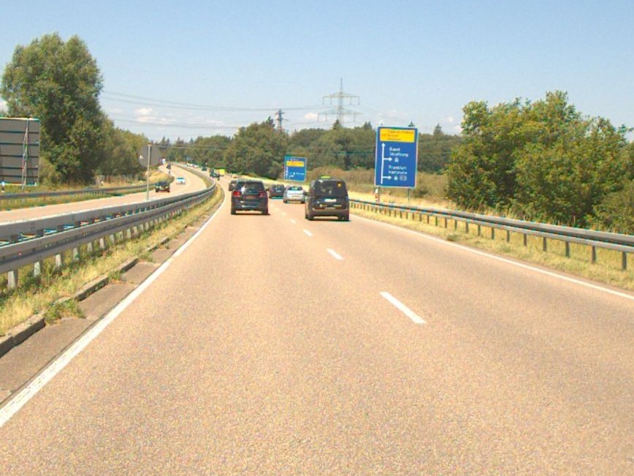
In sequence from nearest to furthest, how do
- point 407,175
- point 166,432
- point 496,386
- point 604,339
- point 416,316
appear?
point 166,432
point 496,386
point 604,339
point 416,316
point 407,175

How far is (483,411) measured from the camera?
8.28 metres

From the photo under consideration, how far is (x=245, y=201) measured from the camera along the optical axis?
2304 inches

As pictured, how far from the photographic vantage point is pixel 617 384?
9532 mm

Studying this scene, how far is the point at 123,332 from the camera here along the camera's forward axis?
494 inches

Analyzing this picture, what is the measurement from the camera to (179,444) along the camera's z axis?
23.2 ft

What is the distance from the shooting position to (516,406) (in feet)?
28.0

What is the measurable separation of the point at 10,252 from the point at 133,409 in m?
6.20

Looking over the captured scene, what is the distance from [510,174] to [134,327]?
44.4 m

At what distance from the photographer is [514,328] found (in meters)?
13.3

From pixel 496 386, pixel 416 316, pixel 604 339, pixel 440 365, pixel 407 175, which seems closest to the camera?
pixel 496 386

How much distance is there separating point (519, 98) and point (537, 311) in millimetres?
40805

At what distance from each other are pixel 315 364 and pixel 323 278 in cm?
969

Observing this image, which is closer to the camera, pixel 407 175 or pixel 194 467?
pixel 194 467

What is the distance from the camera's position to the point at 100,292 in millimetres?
17043

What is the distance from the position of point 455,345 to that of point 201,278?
8.67 metres

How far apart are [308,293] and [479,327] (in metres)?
4.41

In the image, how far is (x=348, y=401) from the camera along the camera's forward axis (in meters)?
8.62

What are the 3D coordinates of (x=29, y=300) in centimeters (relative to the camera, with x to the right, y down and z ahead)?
(-328, 68, 1337)

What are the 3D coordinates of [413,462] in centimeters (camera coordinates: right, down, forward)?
(54, 119, 667)

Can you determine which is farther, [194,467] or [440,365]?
[440,365]

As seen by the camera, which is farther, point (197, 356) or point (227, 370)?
point (197, 356)

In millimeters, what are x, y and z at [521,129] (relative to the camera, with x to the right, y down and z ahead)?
(9122, -4602, 52836)
